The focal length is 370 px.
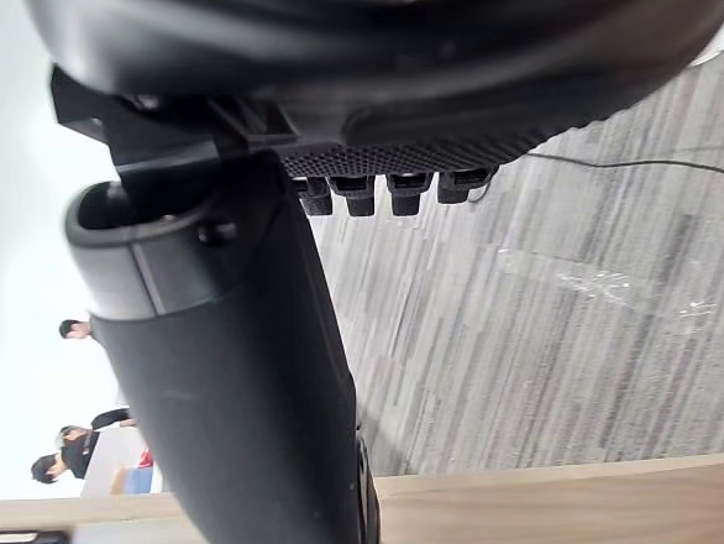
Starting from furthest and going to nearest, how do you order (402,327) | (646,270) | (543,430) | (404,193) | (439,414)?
1. (402,327)
2. (439,414)
3. (543,430)
4. (646,270)
5. (404,193)

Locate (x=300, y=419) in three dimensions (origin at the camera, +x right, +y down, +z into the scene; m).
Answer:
(-0.010, 0.025, 0.062)

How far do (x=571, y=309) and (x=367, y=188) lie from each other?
83.1 cm

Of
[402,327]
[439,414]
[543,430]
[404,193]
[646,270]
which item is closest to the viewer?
[404,193]

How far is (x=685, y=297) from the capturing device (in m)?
0.640

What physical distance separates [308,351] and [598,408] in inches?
33.91

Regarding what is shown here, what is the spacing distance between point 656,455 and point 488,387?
38.1cm

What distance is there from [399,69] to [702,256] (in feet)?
2.701

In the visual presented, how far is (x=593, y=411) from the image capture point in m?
0.736

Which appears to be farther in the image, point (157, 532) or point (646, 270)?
point (646, 270)

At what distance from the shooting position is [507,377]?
3.036 feet

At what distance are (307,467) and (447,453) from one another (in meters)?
1.131

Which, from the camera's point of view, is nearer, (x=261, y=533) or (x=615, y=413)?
(x=261, y=533)

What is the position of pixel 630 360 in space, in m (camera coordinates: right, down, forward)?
(0.509, 0.167, 0.696)

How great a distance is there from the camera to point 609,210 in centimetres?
77.9

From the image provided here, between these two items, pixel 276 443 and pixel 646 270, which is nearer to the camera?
pixel 276 443

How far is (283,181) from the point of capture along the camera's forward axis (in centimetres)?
6.1

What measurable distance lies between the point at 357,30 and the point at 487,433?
1.059 metres

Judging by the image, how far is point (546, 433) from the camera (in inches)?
31.93

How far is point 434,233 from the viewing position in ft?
4.213

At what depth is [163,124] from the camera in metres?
0.050

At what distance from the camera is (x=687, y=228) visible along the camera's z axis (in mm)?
656

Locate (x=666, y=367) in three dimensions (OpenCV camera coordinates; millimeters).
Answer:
(536, 169, 644)
